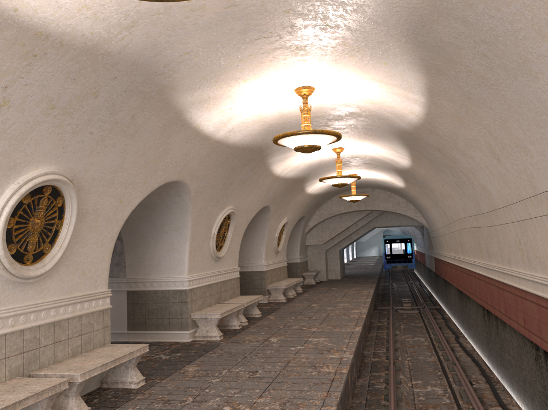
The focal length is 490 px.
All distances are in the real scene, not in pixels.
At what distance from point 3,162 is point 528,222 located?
593 cm

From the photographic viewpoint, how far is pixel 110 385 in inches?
250

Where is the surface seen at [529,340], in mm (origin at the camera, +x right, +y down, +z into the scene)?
(3727, 1973, 7227)

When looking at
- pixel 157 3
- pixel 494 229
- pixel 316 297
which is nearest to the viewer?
pixel 157 3

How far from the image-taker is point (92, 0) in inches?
154

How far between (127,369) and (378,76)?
496 cm

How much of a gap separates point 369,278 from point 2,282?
19821 millimetres

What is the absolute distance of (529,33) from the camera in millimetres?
3411

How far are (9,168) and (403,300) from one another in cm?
1858

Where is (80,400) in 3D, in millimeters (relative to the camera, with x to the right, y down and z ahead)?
(-2057, 2078, 5235)

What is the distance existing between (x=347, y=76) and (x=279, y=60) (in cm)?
105

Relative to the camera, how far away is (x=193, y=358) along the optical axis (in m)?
7.84

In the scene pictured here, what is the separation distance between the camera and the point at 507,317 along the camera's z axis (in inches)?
319

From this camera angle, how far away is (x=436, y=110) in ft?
21.4

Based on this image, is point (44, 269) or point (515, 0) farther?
point (44, 269)

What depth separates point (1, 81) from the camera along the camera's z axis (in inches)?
158

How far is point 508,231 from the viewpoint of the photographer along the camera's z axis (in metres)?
7.34

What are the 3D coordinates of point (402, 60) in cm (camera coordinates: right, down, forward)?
(141, -159, 543)

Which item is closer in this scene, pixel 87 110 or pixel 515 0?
pixel 515 0

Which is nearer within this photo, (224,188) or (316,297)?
(224,188)

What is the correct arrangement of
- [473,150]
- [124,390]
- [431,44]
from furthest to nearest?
[473,150], [124,390], [431,44]

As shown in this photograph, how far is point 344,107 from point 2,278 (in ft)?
18.4

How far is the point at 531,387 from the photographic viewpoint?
7.33 m
